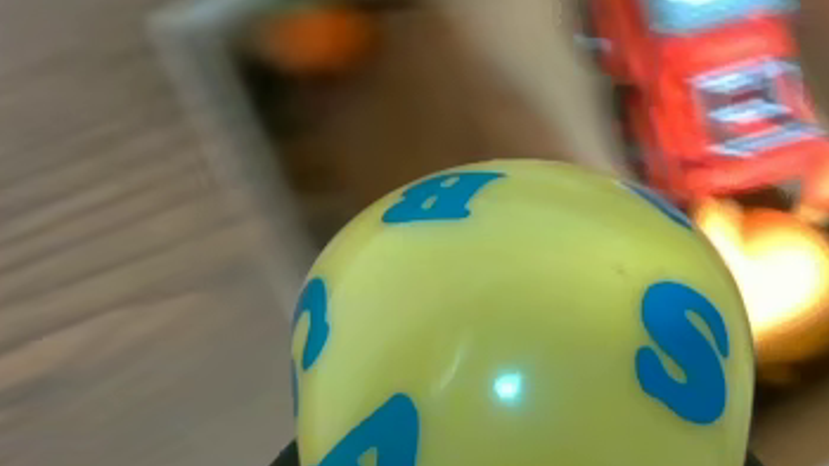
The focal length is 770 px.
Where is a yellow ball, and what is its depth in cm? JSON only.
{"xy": [527, 365], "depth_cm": 6.2}
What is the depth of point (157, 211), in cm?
29.4
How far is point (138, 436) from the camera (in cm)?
28.0
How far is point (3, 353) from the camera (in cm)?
28.5
